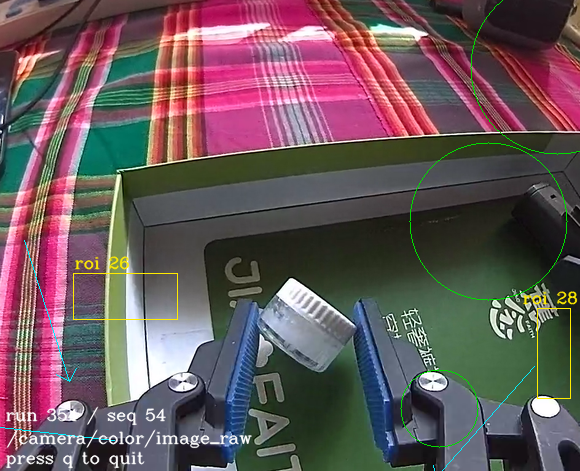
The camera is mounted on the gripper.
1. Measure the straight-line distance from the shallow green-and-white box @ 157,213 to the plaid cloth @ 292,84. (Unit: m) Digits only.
0.118
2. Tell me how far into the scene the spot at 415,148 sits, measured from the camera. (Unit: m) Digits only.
0.144
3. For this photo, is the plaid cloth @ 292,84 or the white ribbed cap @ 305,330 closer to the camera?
white ribbed cap
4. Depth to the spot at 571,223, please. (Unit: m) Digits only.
0.133
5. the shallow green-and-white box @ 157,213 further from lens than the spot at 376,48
no
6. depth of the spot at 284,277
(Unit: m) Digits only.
0.142
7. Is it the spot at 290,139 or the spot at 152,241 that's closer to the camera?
spot at 152,241
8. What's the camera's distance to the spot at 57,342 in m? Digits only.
0.122
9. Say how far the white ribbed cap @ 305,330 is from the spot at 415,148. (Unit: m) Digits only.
0.087
